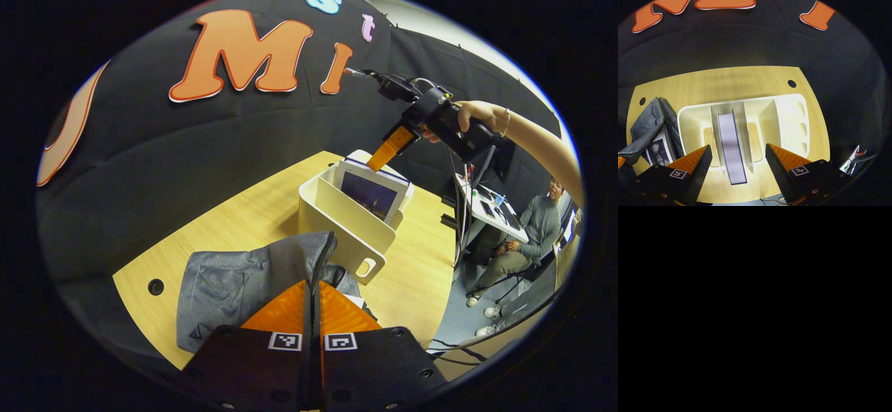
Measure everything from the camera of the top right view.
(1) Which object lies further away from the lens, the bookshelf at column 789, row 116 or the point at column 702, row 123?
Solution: the point at column 702, row 123
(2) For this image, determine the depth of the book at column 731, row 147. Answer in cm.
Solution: 15.9 cm
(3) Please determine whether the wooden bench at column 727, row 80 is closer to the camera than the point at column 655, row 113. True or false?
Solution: false
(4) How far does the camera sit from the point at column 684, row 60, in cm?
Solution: 32.7 cm
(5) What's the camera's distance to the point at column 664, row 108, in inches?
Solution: 12.8 in
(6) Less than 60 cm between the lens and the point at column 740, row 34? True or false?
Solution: true
